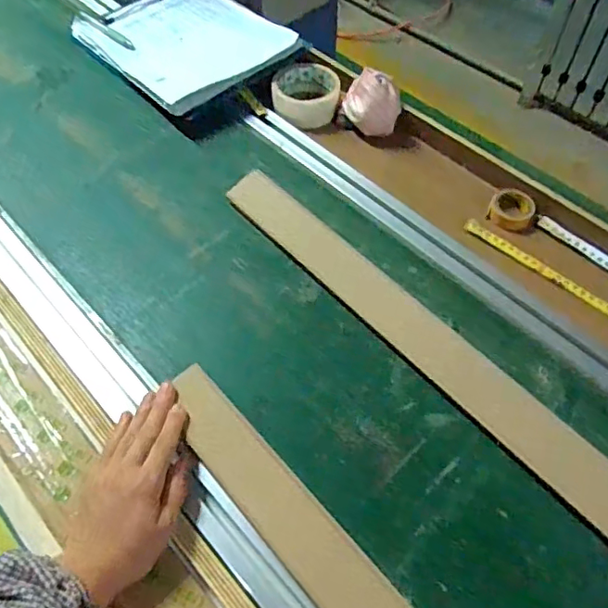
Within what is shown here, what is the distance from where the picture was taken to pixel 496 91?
2567 mm

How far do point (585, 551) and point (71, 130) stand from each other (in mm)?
755

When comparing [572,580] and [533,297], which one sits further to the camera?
[533,297]

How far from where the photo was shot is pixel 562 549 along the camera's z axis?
1.469ft

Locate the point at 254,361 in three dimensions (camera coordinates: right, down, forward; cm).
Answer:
(-4.9, 5.7, 55.3)

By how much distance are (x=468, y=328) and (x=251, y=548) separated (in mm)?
298

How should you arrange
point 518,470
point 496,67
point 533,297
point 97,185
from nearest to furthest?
point 518,470 → point 533,297 → point 97,185 → point 496,67

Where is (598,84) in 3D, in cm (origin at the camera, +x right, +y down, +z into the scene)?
(109.8, -81.8, 209.2)

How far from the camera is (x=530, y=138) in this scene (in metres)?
2.514

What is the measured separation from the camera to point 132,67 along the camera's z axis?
79.7 cm

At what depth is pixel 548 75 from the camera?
2.236 metres

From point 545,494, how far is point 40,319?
2.937 feet

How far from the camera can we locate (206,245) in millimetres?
636

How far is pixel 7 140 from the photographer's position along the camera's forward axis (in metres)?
0.747

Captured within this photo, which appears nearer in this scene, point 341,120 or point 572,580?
point 572,580

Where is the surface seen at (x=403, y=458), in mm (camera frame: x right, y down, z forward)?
(88, 137, 496)

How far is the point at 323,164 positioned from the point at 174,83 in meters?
0.242

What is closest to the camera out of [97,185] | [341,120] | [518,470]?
[518,470]

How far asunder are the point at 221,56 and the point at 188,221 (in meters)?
0.284

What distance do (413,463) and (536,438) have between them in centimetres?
10.7

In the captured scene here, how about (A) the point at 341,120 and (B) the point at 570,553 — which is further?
(A) the point at 341,120

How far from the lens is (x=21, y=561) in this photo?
0.379 m

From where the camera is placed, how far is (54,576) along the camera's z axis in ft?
1.237
